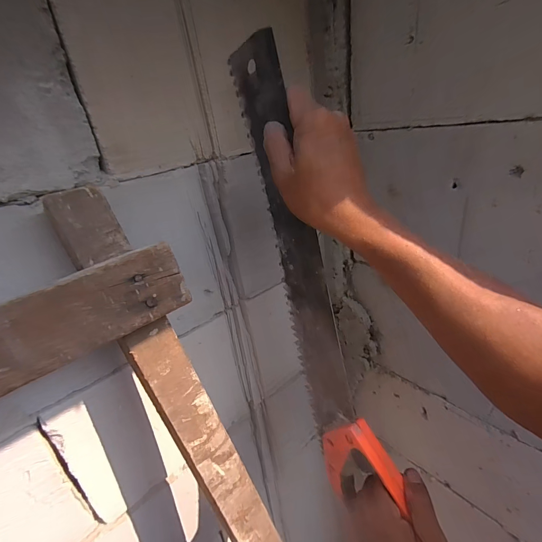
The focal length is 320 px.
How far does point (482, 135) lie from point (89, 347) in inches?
16.53

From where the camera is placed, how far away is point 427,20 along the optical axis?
0.343 meters

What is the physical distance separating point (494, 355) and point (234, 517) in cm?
28.6

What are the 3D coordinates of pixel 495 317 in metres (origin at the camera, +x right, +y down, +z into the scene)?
(0.163, 0.034, 0.233)

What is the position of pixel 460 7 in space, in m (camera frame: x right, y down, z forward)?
(0.190, -0.263, 0.320)

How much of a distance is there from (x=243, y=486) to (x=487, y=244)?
1.255 ft

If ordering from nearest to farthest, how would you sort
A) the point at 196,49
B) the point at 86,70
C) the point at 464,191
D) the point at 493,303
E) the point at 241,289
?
1. the point at 493,303
2. the point at 86,70
3. the point at 196,49
4. the point at 464,191
5. the point at 241,289

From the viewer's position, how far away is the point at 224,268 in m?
0.427

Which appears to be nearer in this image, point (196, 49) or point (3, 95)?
point (3, 95)

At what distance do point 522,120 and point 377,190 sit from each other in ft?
0.568

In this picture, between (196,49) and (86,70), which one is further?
(196,49)

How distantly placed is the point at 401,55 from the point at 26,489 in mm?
626

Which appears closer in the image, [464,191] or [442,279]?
[442,279]

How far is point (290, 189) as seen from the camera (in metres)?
0.267

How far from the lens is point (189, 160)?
35.9 cm

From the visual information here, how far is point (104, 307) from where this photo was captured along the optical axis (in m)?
0.225

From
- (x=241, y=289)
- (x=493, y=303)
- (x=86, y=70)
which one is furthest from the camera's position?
(x=241, y=289)

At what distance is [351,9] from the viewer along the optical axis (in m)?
0.394

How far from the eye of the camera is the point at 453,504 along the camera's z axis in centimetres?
57.0

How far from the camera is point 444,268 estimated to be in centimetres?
24.5

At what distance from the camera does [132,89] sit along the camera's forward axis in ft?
0.990

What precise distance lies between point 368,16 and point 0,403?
1.856 feet

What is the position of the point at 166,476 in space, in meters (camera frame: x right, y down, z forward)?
(-0.146, 0.286, 0.446)
